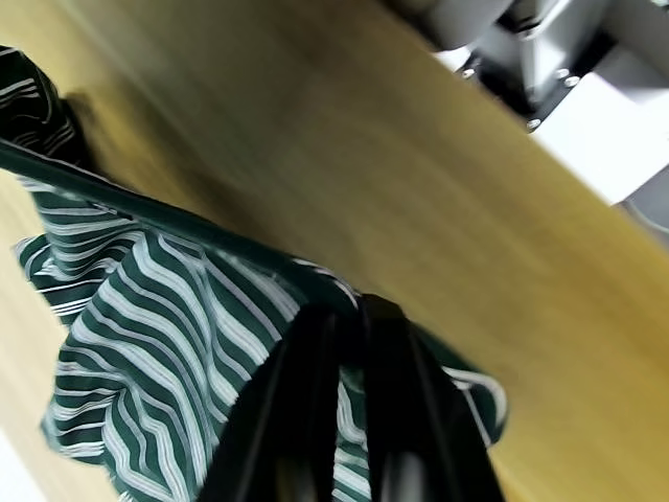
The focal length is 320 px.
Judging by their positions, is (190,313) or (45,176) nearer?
(45,176)

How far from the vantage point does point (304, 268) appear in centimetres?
9.4

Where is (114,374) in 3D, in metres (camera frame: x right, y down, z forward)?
(-0.147, 0.067, 0.206)

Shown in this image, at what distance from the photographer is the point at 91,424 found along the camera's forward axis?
217mm

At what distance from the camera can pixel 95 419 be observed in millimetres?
217

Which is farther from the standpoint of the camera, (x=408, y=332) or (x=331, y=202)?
(x=331, y=202)

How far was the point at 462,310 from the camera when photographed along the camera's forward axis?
13.1cm

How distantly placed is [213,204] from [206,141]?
0.03m

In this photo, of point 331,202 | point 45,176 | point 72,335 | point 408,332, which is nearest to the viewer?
point 408,332

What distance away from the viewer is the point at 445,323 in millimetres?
135

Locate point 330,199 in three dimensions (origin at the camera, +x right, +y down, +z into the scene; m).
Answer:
(-0.004, -0.034, 0.147)

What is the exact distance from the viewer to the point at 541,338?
0.12 meters

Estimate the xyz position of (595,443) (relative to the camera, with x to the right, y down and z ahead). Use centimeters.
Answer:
(9.8, 6.6, 12.1)

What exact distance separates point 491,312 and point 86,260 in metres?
0.21

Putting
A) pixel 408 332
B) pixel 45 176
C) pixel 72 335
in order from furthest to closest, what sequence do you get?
pixel 72 335 > pixel 45 176 > pixel 408 332

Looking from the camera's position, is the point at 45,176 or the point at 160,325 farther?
the point at 160,325

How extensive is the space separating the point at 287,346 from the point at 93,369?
0.671 feet

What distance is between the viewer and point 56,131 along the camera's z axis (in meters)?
0.18

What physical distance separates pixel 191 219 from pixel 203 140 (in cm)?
9.9

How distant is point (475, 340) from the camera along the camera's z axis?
0.431ft

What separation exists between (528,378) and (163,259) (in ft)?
0.58

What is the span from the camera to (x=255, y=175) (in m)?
0.16

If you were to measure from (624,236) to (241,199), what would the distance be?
164 millimetres
